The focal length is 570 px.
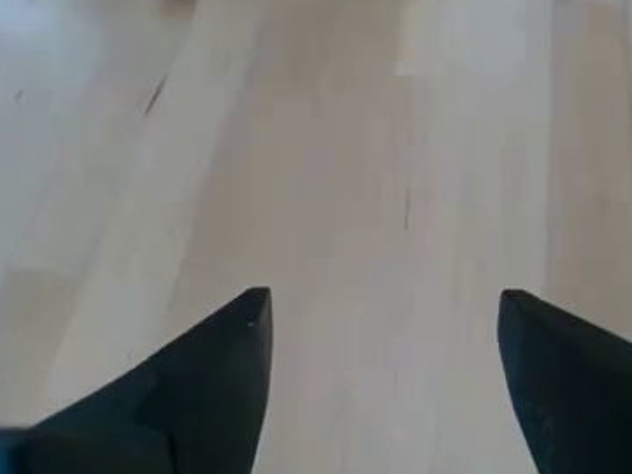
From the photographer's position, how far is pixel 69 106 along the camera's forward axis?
0.358 metres

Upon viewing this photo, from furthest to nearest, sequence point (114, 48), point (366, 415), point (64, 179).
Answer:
point (114, 48), point (64, 179), point (366, 415)

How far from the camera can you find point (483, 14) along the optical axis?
1.226 ft

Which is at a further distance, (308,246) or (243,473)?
(308,246)

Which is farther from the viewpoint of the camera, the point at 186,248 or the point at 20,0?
the point at 20,0

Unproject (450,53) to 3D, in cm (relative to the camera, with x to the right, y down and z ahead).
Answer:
(8.7, -11.8, 36.0)

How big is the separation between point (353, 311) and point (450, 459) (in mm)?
82

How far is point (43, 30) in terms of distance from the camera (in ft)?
1.283

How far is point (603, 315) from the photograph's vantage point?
276 millimetres

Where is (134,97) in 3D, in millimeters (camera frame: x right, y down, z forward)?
(-114, -88, 358)

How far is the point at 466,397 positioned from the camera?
10.32 inches

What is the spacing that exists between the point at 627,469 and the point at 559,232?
0.251m

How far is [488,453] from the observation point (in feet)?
0.821

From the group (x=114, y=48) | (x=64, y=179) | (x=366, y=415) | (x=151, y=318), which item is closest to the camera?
(x=366, y=415)

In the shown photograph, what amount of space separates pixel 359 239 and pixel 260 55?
14.9 cm

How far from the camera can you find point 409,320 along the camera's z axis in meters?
0.281

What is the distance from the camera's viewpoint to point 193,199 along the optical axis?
32.1cm

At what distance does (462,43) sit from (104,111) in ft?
0.764

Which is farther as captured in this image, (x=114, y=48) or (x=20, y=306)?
(x=114, y=48)

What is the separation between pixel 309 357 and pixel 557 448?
19.9cm

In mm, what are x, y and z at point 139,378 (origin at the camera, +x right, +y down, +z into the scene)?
(-22, 18, 72)

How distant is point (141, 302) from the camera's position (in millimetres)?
294
